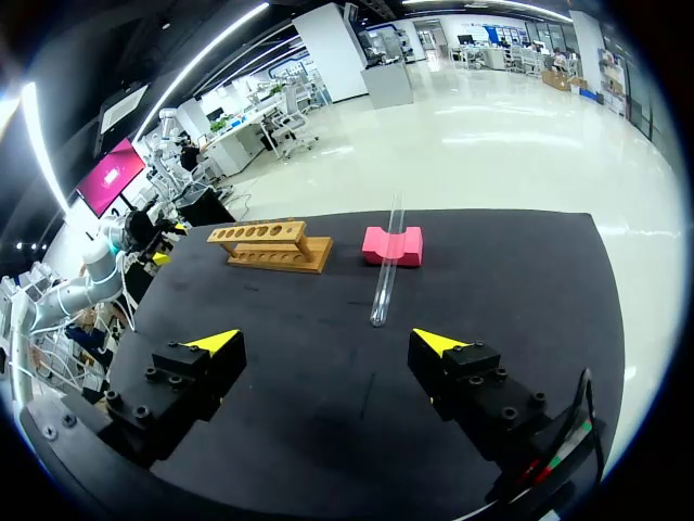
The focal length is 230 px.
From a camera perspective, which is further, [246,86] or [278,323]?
[246,86]

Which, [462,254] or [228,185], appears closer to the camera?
[462,254]

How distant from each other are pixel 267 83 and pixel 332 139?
8.241 feet

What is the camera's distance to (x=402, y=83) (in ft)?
8.984

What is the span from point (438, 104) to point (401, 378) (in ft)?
12.101

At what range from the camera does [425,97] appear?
3022 mm

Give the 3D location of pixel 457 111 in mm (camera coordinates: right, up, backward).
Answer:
(1676, 1918, -2331)

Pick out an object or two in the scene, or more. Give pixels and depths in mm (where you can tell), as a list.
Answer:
- rack (273, 244)
- tube (387, 266): 314 mm
- block (374, 244): 317 mm

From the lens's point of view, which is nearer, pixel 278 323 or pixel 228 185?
pixel 278 323

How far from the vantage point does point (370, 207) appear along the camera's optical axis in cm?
168.5

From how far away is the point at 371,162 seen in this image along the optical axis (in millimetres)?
2122

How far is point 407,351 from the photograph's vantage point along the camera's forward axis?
0.241 meters

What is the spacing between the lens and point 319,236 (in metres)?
0.429

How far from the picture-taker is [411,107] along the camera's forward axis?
2.850 metres

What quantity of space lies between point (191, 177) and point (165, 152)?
1.060 m

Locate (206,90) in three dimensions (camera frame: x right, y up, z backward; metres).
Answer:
(-3.643, 4.674, -4.603)

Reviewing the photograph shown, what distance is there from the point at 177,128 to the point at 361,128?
8.060ft

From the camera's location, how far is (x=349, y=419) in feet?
0.688
